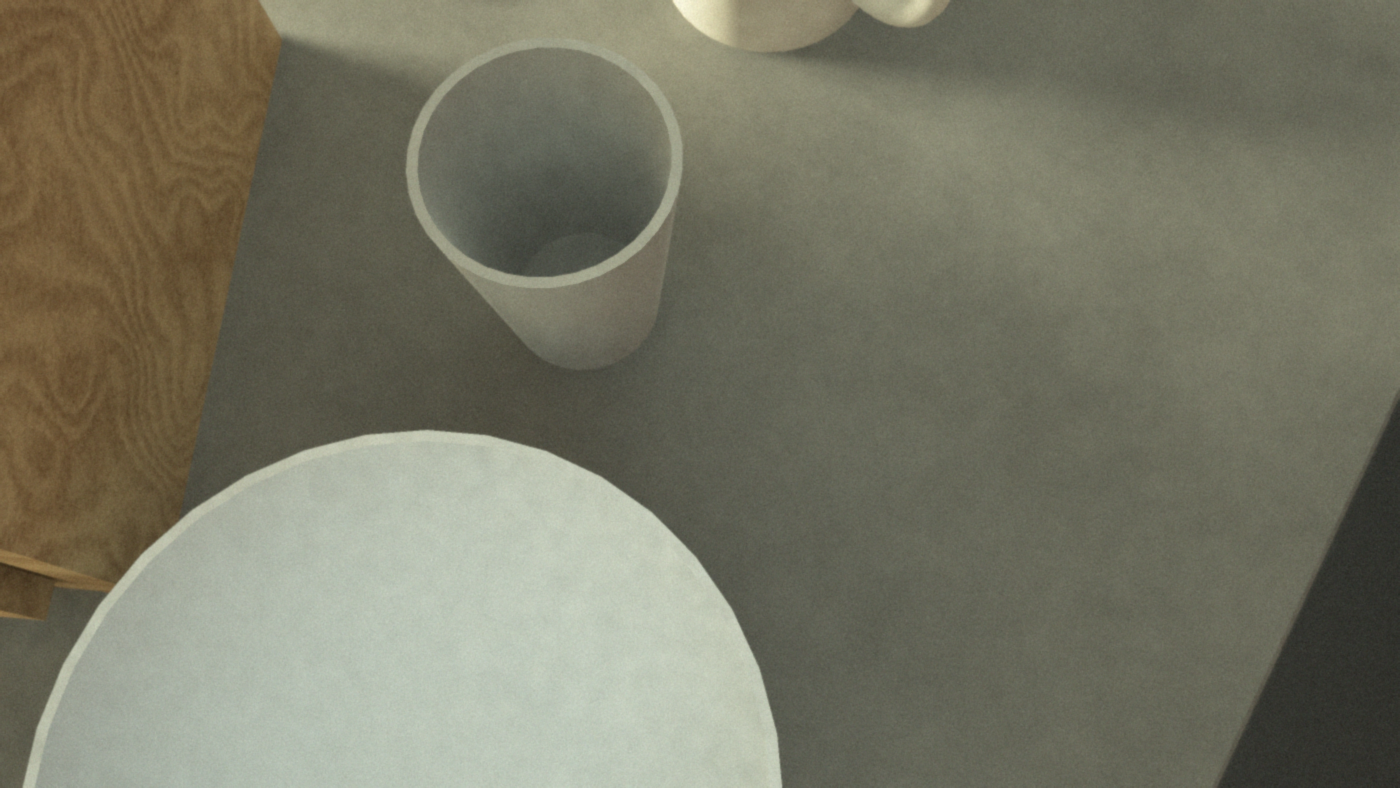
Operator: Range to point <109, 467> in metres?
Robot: ~0.360 m
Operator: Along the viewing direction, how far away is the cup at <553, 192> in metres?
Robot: ~0.404 m
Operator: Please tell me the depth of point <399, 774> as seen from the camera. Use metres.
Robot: ~0.379 m
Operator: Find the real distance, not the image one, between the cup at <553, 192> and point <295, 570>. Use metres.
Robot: ~0.142 m
